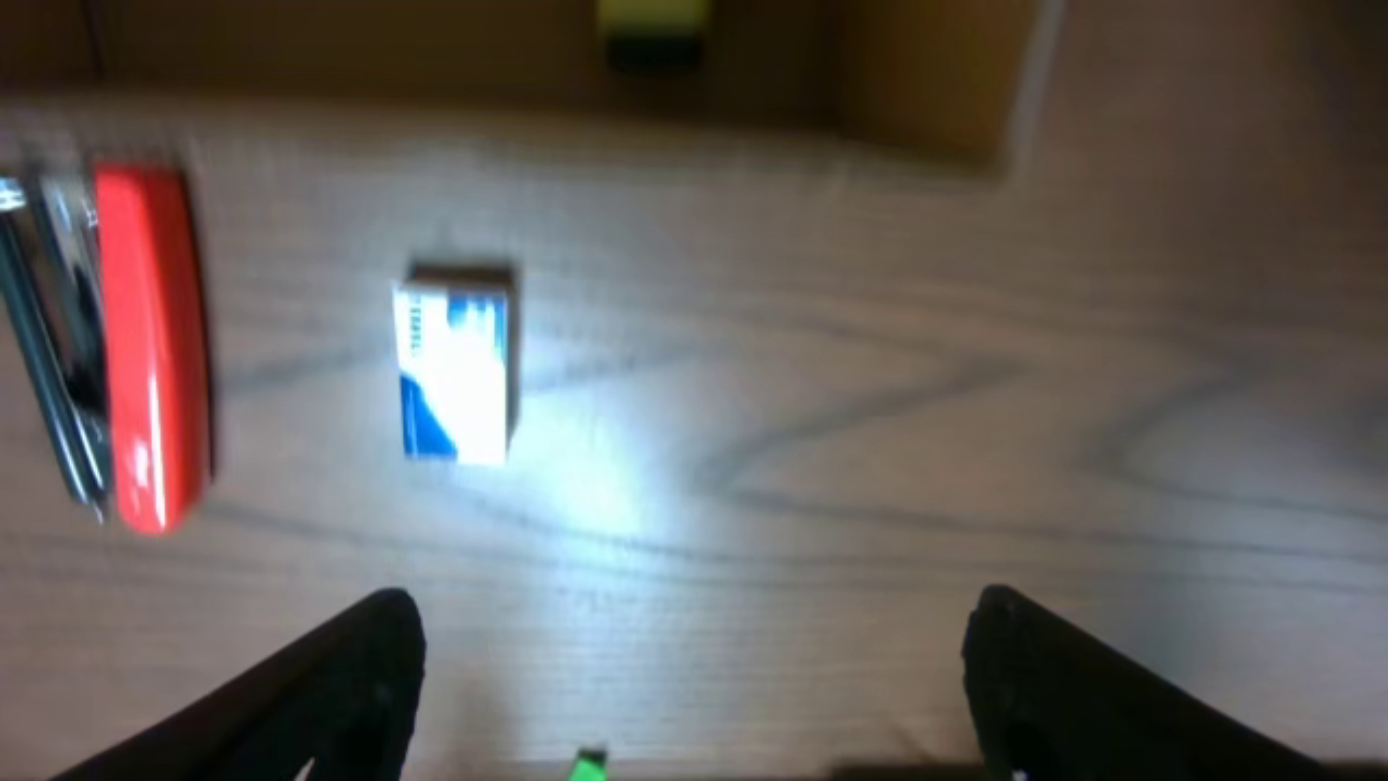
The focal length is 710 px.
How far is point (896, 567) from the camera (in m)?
0.26
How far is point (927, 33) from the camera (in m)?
0.13
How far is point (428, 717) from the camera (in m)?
0.27
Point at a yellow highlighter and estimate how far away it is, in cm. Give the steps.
Location: (666, 53)
Endpoints: (601, 37), (703, 37)
Span in pixels = 703 - 601 = 102 px
Physical span ~ 2.3 cm
Depth = focal length * physical span / span in pixels = 710 * 2.3 / 102 = 16.0 cm
